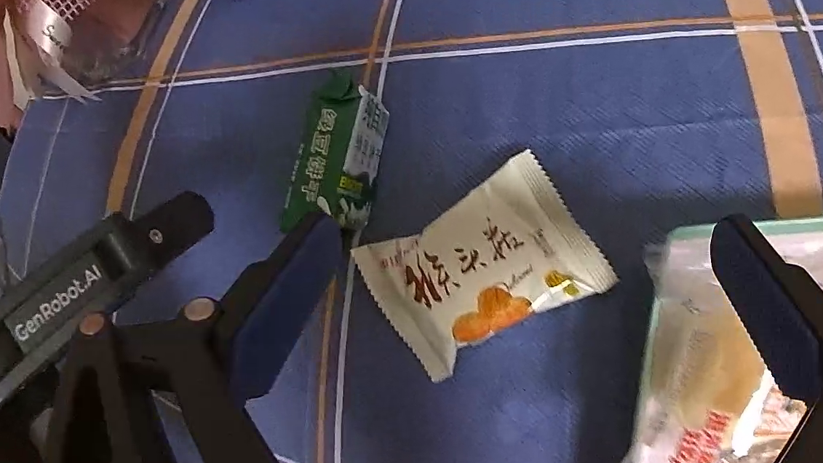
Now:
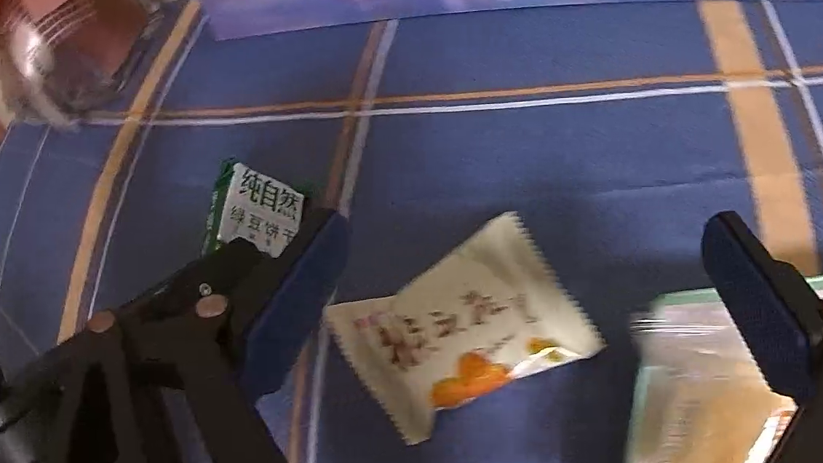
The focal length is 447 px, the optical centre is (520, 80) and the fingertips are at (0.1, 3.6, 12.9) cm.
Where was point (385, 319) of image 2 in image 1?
[409, 257]
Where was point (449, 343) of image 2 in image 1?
[471, 279]
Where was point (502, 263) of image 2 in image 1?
[520, 200]
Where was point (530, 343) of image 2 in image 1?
[549, 277]
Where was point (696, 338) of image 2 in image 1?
[705, 273]
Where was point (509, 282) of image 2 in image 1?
[526, 219]
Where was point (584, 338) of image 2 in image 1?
[599, 273]
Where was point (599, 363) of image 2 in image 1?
[613, 297]
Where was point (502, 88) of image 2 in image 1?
[517, 31]
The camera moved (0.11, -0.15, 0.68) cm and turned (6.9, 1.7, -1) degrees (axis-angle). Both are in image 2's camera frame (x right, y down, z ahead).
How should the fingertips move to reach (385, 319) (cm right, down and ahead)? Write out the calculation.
Same point in image 1: (409, 257)
Lens distortion: too large to triangulate
Estimated depth ~ 14.8 cm
Right of the camera ~ -5.2 cm
Down from the camera ~ 9.1 cm
Offset = (right, down, depth) - fingertips = (-5.2, 9.1, 14.8) - (0.1, 3.6, 12.9) = (-5.3, 5.5, 1.9) cm
If I closed now, would that point be between the fingertips? no
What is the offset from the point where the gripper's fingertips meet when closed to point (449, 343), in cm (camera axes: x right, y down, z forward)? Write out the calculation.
Same point in image 1: (471, 279)
Lens distortion: too large to triangulate
Estimated depth ~ 14.0 cm
Right of the camera ~ -2.6 cm
Down from the camera ~ 9.5 cm
Offset = (right, down, depth) - fingertips = (-2.6, 9.5, 14.0) - (0.1, 3.6, 12.9) = (-2.7, 5.9, 1.1) cm
If I closed now, would that point be between the fingertips? no
